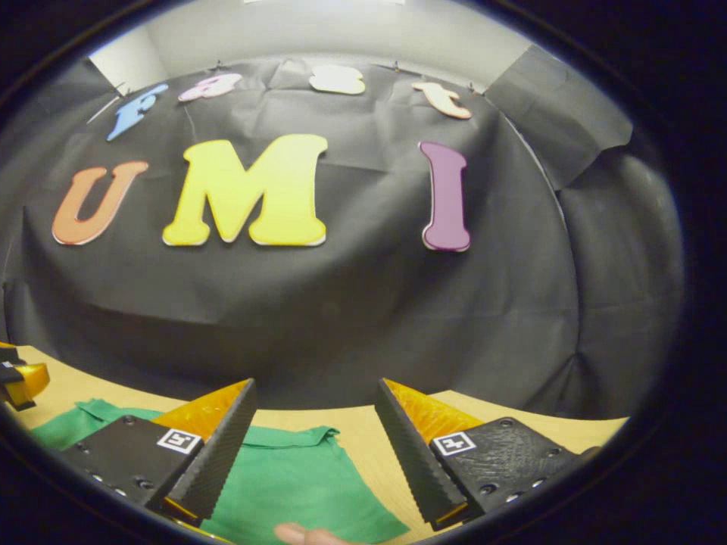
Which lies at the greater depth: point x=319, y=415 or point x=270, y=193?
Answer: point x=270, y=193
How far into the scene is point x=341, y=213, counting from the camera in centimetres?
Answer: 45.2 cm
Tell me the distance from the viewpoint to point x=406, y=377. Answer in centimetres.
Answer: 45.8 cm
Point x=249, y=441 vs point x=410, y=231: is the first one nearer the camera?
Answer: yes
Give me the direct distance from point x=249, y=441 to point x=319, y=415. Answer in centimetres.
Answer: 15.3 cm
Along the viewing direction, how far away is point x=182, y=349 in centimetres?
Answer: 32.8 cm
